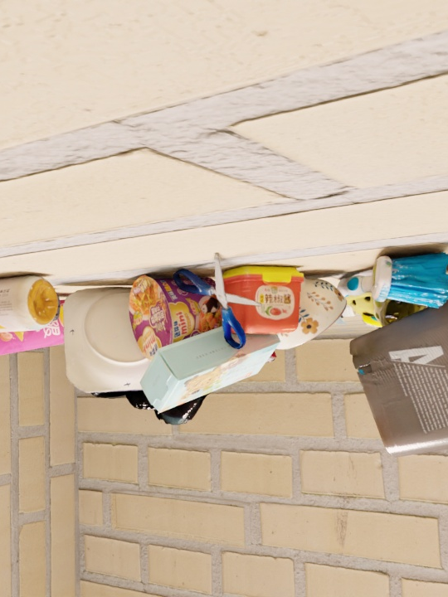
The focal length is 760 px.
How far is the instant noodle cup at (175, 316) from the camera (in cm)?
98.0
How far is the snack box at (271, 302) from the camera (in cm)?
92.9
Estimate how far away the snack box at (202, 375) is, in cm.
95.1
